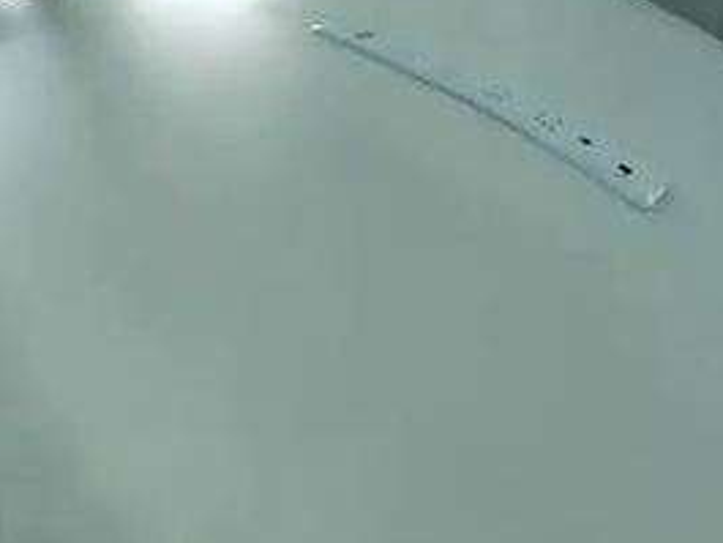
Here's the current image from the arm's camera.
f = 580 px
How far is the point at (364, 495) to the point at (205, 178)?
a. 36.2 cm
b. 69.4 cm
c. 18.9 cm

c

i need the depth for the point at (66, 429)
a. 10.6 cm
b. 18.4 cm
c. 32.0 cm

b

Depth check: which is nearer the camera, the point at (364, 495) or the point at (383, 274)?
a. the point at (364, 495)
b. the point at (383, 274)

a

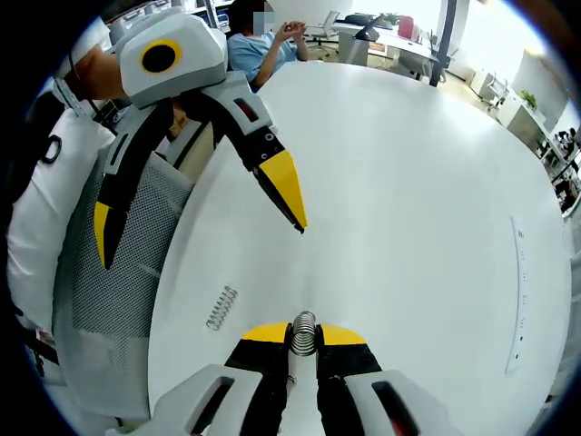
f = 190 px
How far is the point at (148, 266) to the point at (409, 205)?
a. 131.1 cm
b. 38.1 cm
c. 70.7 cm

b

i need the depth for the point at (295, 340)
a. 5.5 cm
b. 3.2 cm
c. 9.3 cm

c

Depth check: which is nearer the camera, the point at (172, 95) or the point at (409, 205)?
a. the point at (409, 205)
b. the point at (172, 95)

b

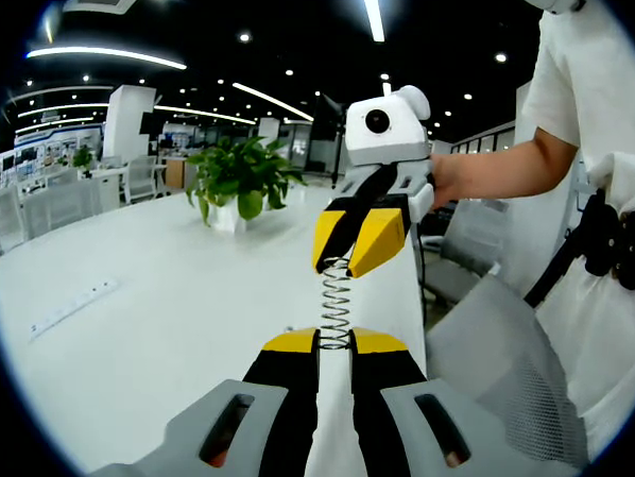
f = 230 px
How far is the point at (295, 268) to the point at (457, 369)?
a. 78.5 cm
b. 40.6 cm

b

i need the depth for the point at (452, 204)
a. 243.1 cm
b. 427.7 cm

a

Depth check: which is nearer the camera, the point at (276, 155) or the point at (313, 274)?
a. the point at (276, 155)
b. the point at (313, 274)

b

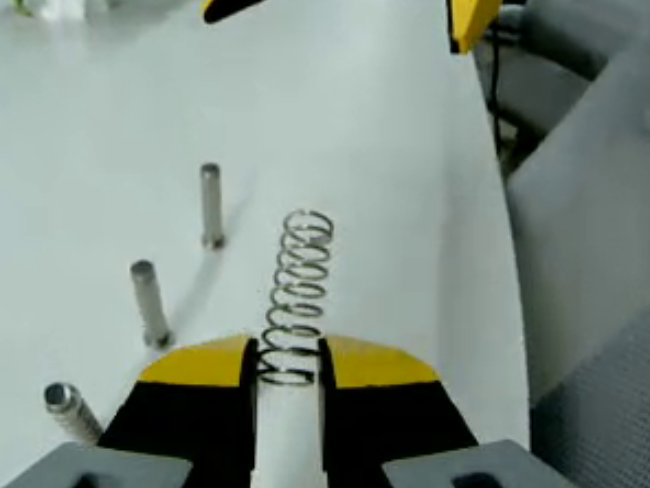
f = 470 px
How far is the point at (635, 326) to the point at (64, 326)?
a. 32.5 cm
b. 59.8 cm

a

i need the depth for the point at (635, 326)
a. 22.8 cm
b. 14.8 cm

a

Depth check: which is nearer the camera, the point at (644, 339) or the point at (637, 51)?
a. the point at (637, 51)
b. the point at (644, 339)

b

